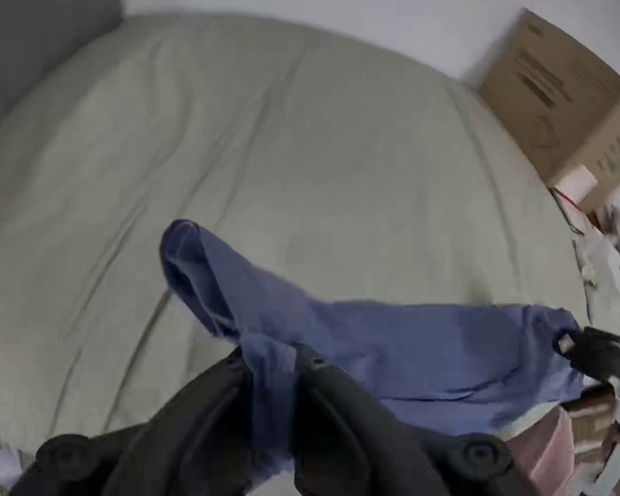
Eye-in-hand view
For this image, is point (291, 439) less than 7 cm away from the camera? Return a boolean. False
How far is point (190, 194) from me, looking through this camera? I'd estimate 29.4 cm.
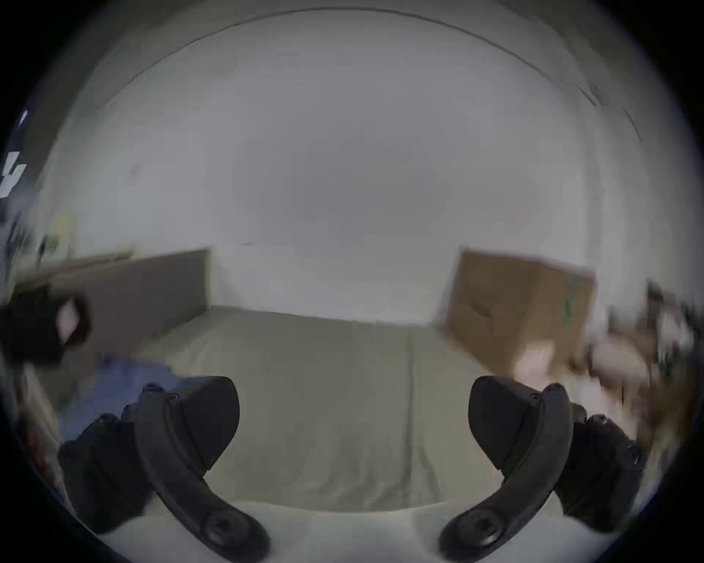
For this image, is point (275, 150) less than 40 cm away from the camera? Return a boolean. False
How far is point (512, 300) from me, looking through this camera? I'd estimate 67.8 cm.
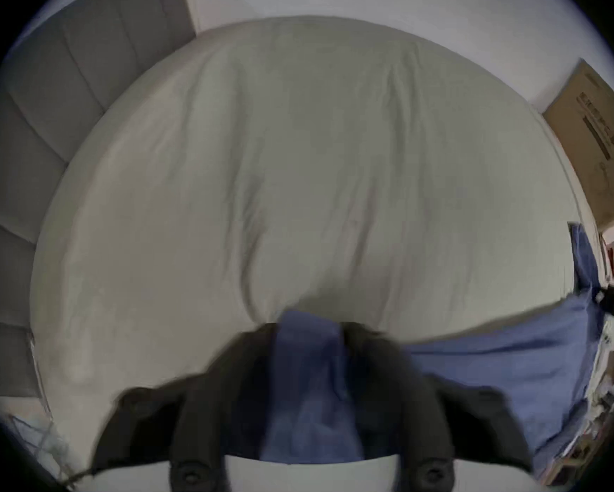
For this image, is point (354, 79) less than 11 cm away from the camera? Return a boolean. False
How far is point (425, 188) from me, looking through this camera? I'd estimate 13.4 cm.
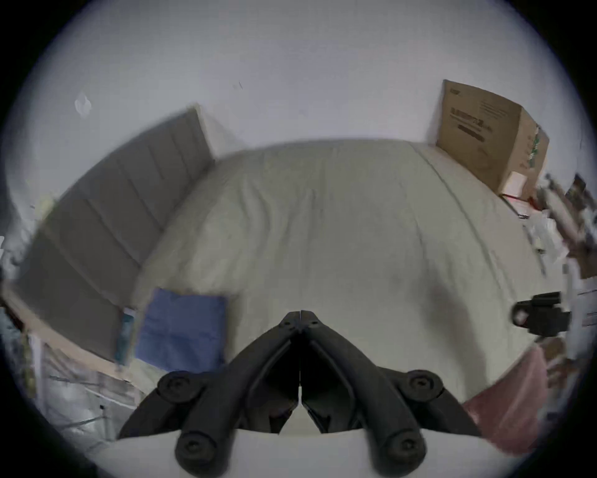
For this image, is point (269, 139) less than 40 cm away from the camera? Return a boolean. False
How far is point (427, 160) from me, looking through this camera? I'd estimate 68.1 cm.
